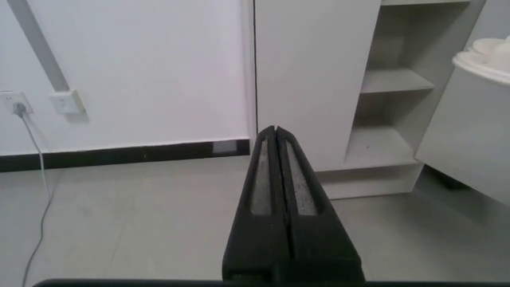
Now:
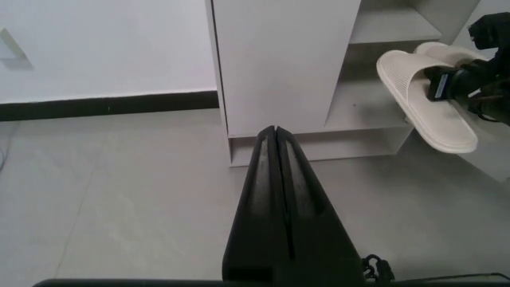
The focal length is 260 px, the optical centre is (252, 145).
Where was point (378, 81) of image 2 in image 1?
[386, 128]
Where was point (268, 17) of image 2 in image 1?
[298, 73]
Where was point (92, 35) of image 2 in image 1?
[143, 93]
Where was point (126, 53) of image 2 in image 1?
[169, 108]
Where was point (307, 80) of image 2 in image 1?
[328, 123]
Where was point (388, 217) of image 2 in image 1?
[412, 249]
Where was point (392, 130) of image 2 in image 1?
[404, 168]
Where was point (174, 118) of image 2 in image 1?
[205, 164]
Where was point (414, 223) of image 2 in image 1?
[439, 255]
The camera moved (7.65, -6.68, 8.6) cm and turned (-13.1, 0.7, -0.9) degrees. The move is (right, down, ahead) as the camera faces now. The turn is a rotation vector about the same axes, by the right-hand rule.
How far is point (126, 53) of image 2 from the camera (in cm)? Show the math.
Match in image 1: (169, 108)
Lens distortion: small
Without the rotation = (169, 108) rotated by (13.1, -0.7, 0.9) degrees = (161, 42)
Parallax in x = 161 - 126 = 35 px
Pixels from centre = 161 - 252 = -91 px
Depth = (focal length × move right - pixels from centre × move ahead) / parallax = (260 × 7.65 - (-91) × 8.6) / 35 = (1989 - (-782.6)) / 35 = 2771.6 / 35 = 79.2 cm
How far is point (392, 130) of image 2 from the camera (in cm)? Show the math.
Match in image 1: (404, 168)
Lens distortion: small
Without the rotation = (404, 168) rotated by (13.1, -0.7, 0.9) degrees = (401, 111)
Parallax in y = 111 - 130 = -19 px
Pixels from centre = 111 - 145 = -34 px
Depth = (focal length × move down - pixels from centre × move ahead) / parallax = (260 × (-6.68) - (-34) × 8.6) / (-19) = (-1736.8 - (-292.4)) / (-19) = -1444.4 / (-19) = 76.0 cm
